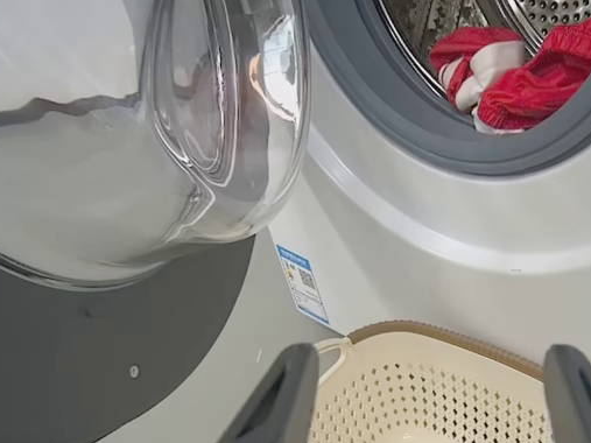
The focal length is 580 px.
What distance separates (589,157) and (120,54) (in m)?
0.28

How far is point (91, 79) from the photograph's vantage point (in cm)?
27.5

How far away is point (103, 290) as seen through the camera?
33.2 centimetres

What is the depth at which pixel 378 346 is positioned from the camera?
1.878 feet

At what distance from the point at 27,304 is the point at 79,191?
0.06m

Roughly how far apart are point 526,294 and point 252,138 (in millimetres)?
250

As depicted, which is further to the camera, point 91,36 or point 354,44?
point 354,44

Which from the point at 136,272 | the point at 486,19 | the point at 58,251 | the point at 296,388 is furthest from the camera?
the point at 486,19

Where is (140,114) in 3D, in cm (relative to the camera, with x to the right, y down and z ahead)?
(-6.9, -4.7, 29.2)

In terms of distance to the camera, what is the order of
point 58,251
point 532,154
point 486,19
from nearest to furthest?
point 58,251
point 532,154
point 486,19

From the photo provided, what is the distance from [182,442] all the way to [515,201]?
1.631ft

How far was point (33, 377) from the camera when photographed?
0.965 feet

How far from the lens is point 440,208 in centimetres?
50.8

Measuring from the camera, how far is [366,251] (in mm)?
602

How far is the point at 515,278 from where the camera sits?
0.45m

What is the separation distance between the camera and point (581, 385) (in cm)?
8.3

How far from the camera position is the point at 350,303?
687 millimetres

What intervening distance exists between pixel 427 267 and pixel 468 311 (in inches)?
2.25

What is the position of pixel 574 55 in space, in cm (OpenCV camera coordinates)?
(20.8, -12.7, 42.4)

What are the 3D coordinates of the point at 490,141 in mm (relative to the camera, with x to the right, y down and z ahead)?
(147, -62, 436)

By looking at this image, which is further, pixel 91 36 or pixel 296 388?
pixel 91 36

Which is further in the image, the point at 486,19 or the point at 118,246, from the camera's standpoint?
the point at 486,19

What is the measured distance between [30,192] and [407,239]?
0.34 m
